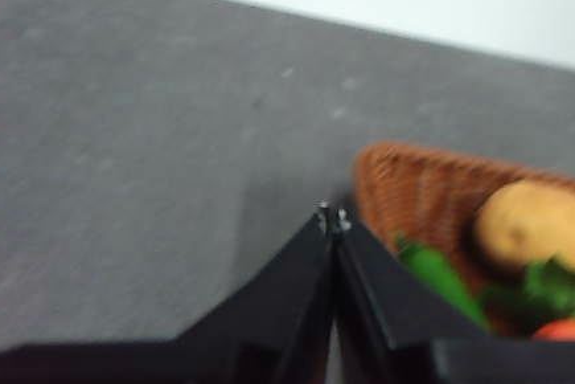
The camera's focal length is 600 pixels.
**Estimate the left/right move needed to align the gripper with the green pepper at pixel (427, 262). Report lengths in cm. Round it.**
5cm to the right

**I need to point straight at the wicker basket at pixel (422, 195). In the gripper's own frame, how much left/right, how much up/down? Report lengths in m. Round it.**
0.06m to the right / 0.12m down

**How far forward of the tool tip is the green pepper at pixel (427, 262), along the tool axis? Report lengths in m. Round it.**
0.17m

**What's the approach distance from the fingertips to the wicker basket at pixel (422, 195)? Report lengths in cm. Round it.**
24cm

